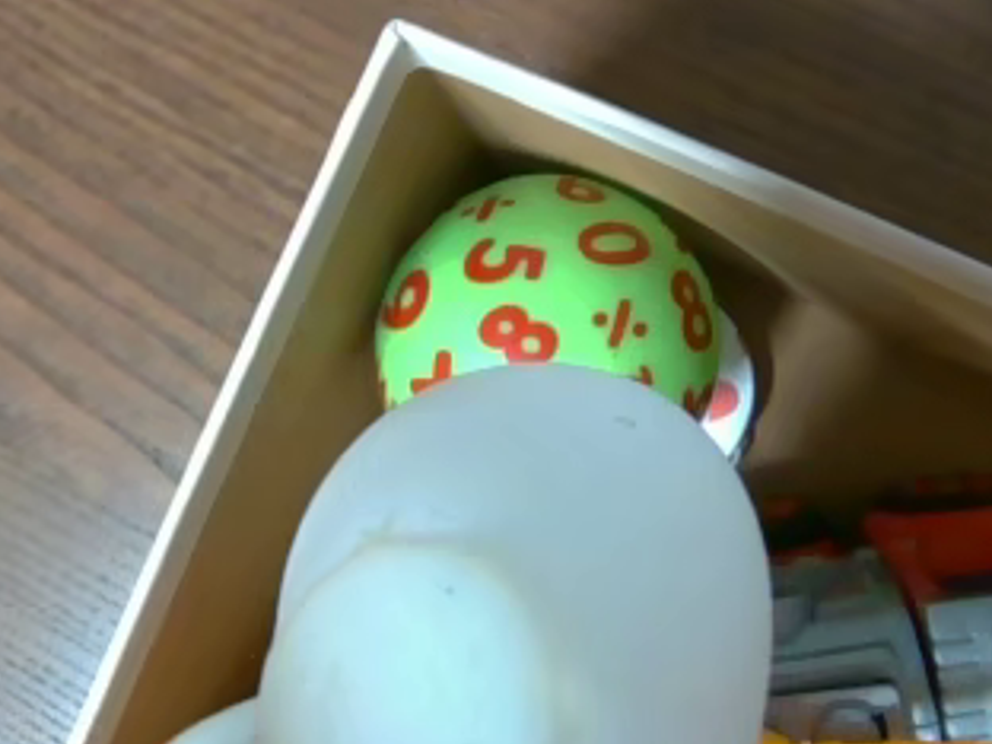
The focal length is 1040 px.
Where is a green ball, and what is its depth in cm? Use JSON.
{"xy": [548, 275], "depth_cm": 17.4}
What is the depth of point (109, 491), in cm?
26.6
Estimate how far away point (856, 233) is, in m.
0.15
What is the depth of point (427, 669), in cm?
7.3
